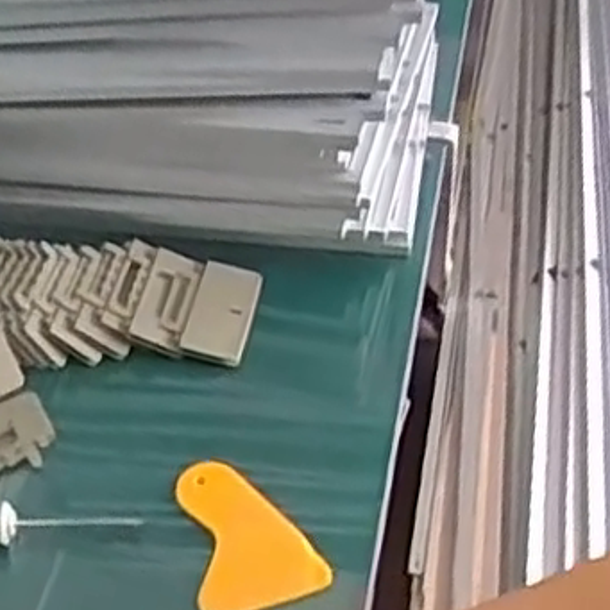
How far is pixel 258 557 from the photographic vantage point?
1.969ft

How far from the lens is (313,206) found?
732 millimetres

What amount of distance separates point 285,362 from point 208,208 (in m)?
0.153

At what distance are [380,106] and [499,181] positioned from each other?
55.4 cm

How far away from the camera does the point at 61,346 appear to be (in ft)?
2.316

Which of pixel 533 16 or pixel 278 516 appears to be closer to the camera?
pixel 278 516

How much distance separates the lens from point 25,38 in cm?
67.7

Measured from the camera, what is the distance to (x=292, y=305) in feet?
2.612

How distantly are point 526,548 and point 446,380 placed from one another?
15.6 centimetres

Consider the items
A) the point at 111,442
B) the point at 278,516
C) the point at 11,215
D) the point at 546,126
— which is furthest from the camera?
the point at 546,126

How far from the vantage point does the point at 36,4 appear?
663 millimetres

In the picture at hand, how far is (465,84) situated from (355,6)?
54.9 cm

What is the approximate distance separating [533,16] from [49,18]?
0.738 meters

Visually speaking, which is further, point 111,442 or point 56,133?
point 111,442

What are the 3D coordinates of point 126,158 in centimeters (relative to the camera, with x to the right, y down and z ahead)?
(-12.3, -10.0, 73.1)

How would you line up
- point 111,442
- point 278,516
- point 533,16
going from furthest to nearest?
1. point 533,16
2. point 111,442
3. point 278,516

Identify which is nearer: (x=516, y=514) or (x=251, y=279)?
(x=251, y=279)

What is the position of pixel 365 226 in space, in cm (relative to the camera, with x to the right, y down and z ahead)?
(4.1, -5.4, 74.7)

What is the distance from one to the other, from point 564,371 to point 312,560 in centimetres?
43.9

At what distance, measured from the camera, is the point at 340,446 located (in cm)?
91.7

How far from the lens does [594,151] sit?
1092mm

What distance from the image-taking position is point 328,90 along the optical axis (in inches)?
26.76

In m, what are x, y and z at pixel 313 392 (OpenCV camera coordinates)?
(0.006, 0.069, 0.871)
